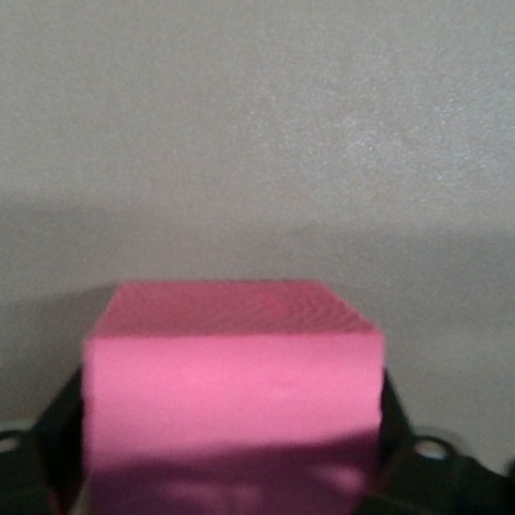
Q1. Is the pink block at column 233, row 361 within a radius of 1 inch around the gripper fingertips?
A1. no

